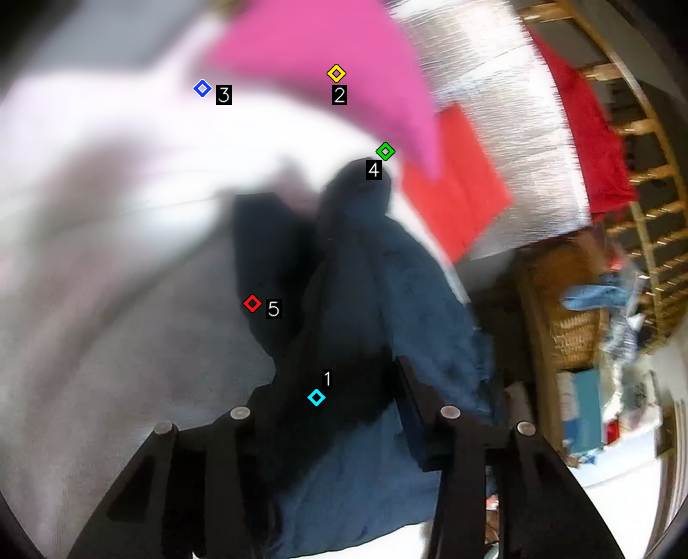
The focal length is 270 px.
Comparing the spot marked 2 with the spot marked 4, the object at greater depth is the spot marked 4.
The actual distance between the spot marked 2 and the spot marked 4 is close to twenty-one centimetres.
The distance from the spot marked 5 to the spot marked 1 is eight centimetres.
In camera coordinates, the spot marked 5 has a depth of fifteen centimetres.
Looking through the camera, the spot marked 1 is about ten centimetres away.
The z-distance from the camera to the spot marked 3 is nineteen centimetres.
